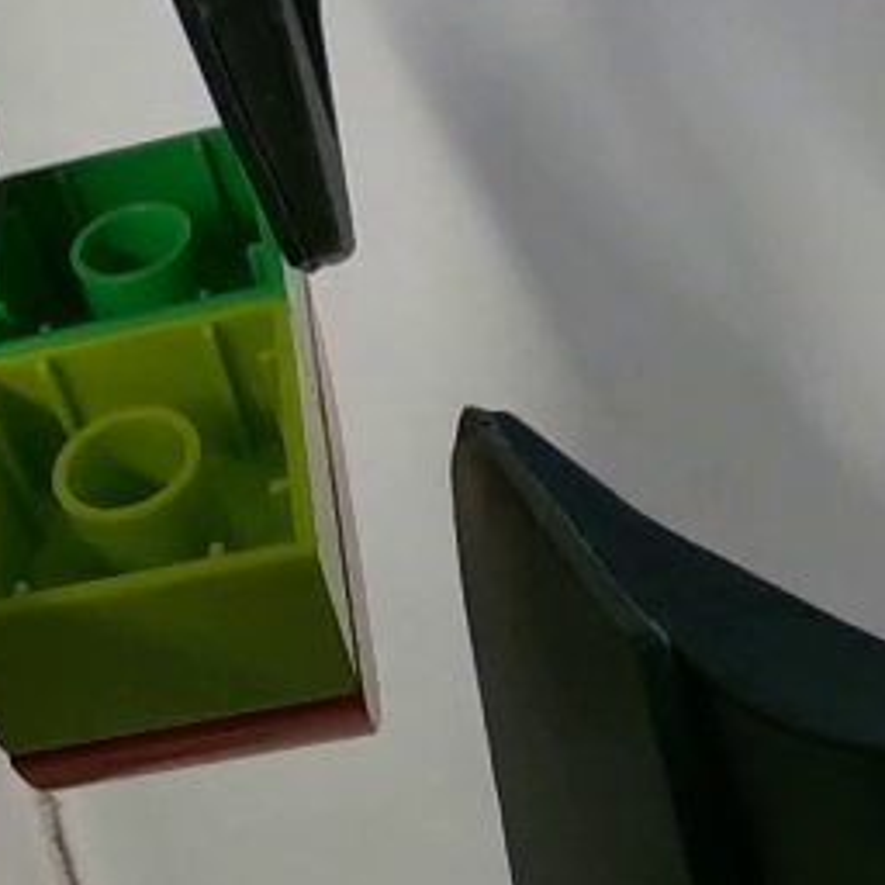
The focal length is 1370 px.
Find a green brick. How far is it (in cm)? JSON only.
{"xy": [133, 582], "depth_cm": 10.9}
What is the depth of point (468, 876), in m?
0.289
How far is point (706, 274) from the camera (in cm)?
27.7
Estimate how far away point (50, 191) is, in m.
0.156
